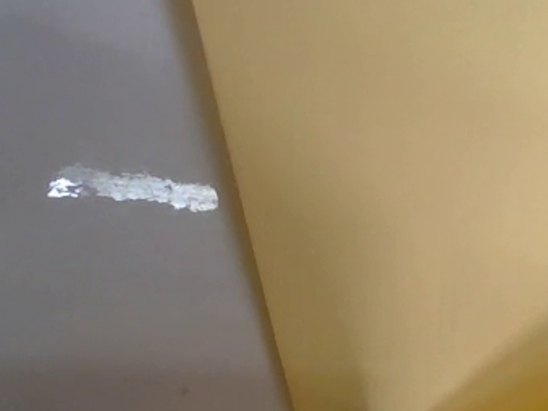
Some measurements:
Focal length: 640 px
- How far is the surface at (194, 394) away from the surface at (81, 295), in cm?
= 1.9
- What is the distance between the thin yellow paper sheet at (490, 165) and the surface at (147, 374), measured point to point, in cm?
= 5.9
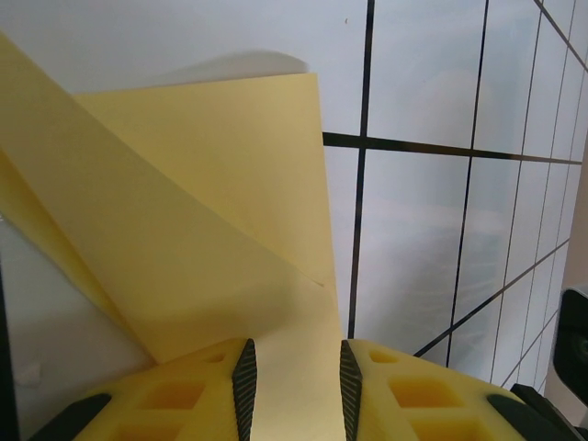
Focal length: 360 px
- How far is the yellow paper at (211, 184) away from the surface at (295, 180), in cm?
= 2.7
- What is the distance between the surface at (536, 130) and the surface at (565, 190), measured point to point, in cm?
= 18.2
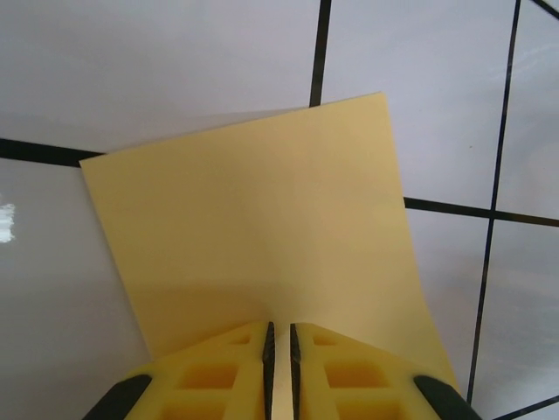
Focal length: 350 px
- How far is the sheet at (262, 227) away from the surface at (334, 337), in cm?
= 3.5
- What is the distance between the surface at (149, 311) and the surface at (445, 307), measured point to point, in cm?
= 11.6
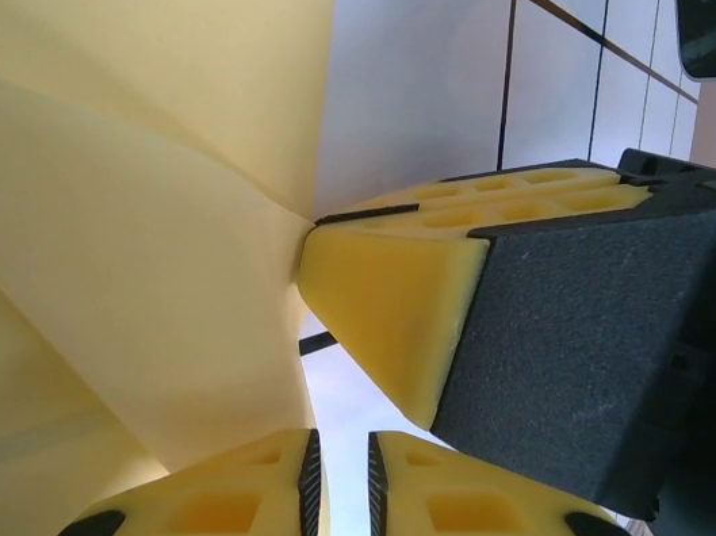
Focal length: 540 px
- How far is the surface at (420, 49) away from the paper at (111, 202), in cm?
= 9.2
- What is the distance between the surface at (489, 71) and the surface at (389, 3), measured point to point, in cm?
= 5.5
